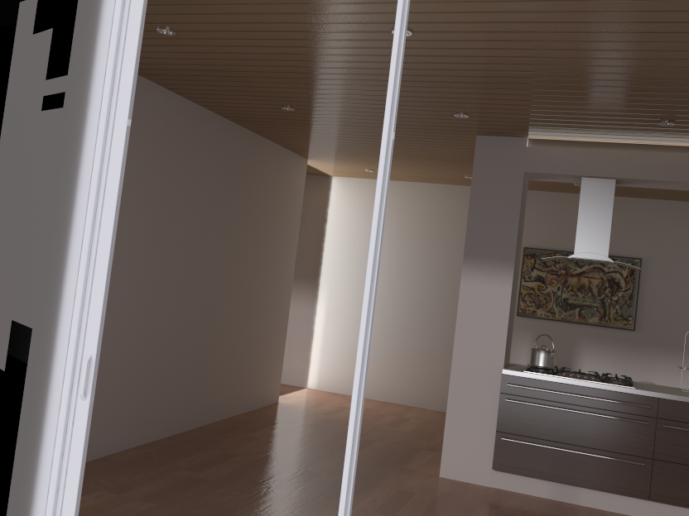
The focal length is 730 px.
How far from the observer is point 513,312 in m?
5.96

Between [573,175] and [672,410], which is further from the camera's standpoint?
[573,175]

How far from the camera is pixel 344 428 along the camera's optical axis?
23.4 ft

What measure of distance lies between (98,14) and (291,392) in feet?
21.4

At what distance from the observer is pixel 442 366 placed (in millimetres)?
8751

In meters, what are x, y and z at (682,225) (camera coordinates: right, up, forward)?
(3.69, 0.36, 7.99)

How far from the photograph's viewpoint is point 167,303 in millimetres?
5798

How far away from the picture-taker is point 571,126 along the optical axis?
5.13 metres

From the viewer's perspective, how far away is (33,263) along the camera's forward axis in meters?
2.88

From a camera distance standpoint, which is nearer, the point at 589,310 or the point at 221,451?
the point at 221,451

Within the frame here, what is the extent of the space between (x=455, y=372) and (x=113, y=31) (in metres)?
3.86

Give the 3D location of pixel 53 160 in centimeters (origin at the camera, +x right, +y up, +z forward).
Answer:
(-114, 39, 288)

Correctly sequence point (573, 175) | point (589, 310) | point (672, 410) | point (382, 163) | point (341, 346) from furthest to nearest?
point (341, 346) → point (589, 310) → point (573, 175) → point (672, 410) → point (382, 163)

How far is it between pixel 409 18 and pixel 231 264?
12.4 feet

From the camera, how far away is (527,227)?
8.52m

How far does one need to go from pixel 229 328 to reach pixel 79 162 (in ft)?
13.5

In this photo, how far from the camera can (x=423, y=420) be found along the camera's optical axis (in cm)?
803

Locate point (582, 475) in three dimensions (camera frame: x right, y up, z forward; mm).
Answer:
(1720, -1569, 5347)

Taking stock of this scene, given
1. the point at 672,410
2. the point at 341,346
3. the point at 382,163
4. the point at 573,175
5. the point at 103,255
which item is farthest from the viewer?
the point at 341,346

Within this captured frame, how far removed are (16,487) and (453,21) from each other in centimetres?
269

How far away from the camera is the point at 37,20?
9.67 feet

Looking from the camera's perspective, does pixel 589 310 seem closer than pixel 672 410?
No

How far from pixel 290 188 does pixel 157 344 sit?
2641mm
